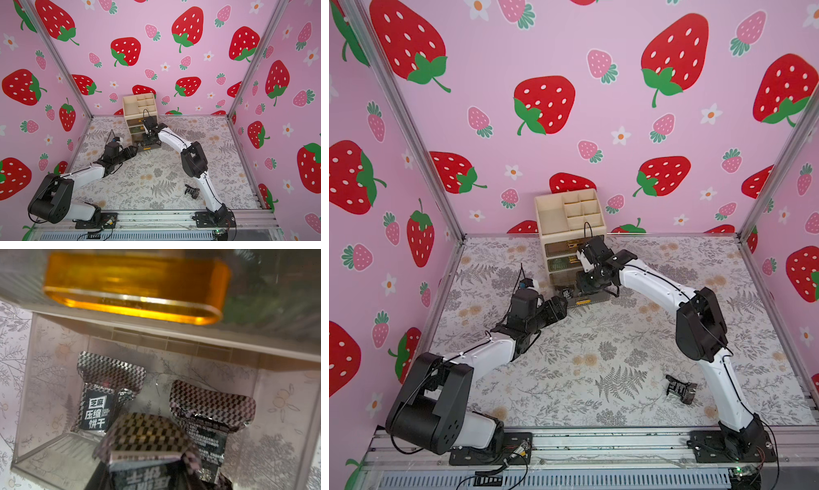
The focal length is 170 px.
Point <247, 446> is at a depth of 164 millimetres.
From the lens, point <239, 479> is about 163 millimetres away.
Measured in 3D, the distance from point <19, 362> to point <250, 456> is 283 millimetres.
